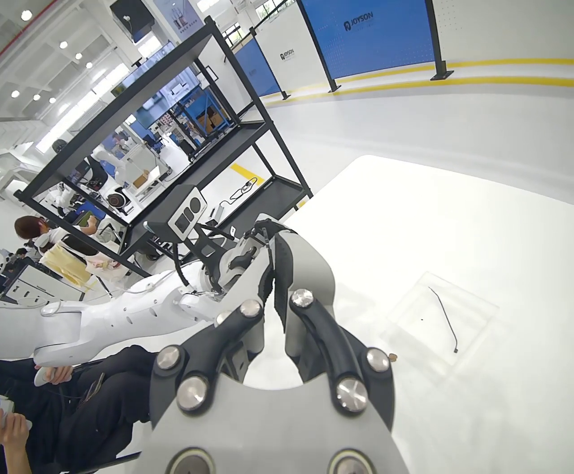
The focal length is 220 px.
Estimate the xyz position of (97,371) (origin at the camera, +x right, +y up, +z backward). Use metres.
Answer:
(-0.683, -0.491, -0.789)

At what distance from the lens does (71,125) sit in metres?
3.914

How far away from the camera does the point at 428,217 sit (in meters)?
0.401

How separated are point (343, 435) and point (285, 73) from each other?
15.057ft

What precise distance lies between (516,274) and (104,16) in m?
5.845

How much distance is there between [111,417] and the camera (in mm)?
637

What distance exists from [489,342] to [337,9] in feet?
10.719

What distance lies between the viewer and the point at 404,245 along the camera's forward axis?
1.291 ft

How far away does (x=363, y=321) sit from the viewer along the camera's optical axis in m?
0.352

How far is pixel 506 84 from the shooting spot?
4.635ft

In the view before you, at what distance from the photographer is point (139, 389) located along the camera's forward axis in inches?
27.03

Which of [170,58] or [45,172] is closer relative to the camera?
[45,172]

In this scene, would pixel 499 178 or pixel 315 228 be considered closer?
pixel 315 228

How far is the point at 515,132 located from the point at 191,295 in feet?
6.055

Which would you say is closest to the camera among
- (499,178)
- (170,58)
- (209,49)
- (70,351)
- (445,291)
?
(445,291)

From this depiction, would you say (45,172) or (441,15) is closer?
(45,172)

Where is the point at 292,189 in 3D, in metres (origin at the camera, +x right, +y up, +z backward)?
(0.051, 0.230, -1.055)

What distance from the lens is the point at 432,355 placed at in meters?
0.280

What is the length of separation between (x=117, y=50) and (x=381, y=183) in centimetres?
552.4

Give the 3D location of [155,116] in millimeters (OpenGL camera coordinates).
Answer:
(-1952, 1892, -3299)

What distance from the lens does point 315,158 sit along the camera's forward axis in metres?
2.156

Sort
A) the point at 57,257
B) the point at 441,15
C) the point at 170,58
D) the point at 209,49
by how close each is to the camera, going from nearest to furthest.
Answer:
the point at 170,58, the point at 57,257, the point at 441,15, the point at 209,49

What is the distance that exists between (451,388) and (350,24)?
10.600 ft
